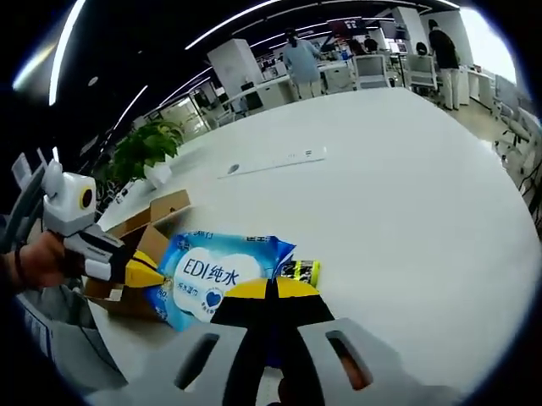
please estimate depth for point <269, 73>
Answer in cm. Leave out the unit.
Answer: 422.9
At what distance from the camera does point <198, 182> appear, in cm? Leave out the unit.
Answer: 51.5
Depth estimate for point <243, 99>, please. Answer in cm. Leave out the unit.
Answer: 390.9
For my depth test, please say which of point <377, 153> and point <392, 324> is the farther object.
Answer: point <377, 153>
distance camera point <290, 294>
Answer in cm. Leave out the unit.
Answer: 8.4
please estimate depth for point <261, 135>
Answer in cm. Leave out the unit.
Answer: 59.4
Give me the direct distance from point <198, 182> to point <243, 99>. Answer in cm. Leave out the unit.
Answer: 421.6
